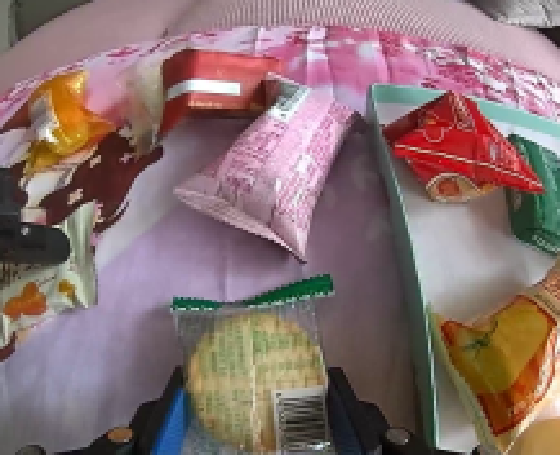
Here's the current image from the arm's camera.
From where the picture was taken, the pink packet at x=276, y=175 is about 13.0 cm away.
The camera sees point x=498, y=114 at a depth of 17.6 cm.
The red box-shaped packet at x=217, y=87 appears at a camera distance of 17.0 cm.
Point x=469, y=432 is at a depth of 9.4 cm.
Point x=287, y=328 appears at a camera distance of 10.8 cm.
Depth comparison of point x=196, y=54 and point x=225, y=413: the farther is point x=196, y=54.
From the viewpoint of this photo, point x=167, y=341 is 12.6 cm away.
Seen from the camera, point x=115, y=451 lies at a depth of 5.6 cm.
